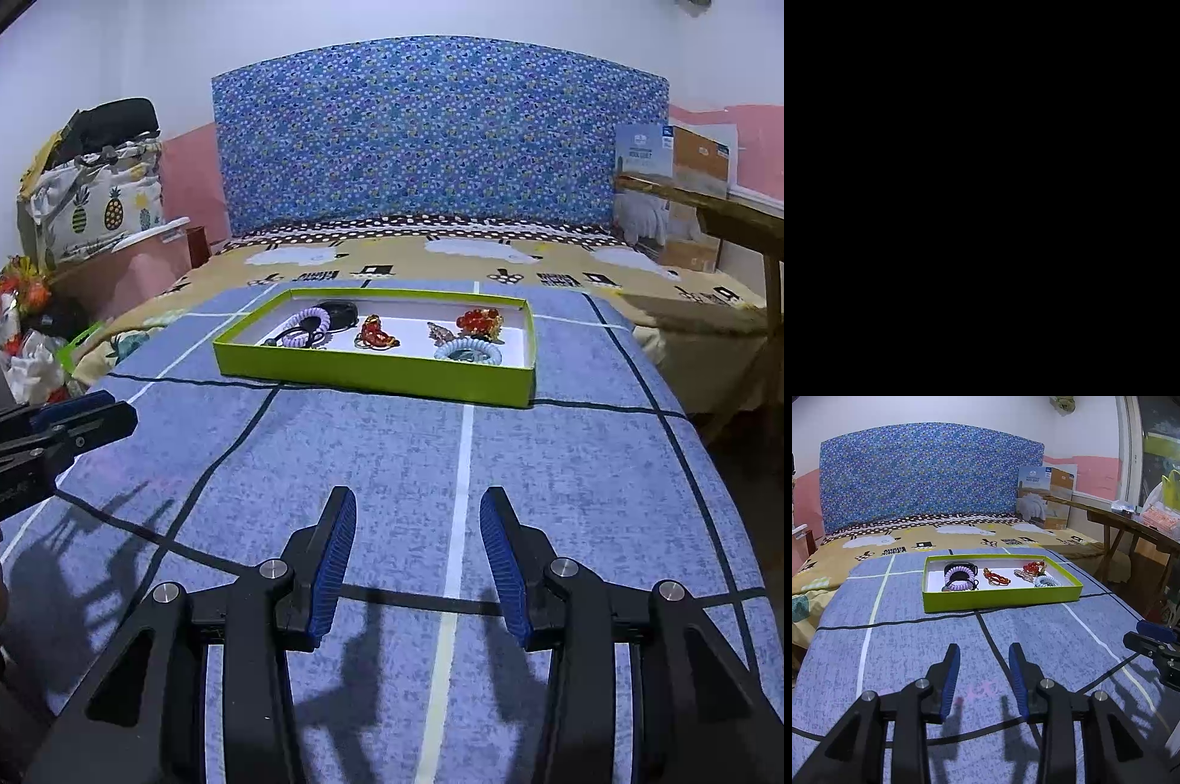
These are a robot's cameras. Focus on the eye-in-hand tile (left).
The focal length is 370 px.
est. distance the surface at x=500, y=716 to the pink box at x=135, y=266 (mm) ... 1277
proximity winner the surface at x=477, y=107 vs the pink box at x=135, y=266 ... pink box at x=135, y=266
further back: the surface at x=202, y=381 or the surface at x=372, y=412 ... surface at x=202, y=381
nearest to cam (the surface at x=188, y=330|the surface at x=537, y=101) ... surface at x=188, y=330
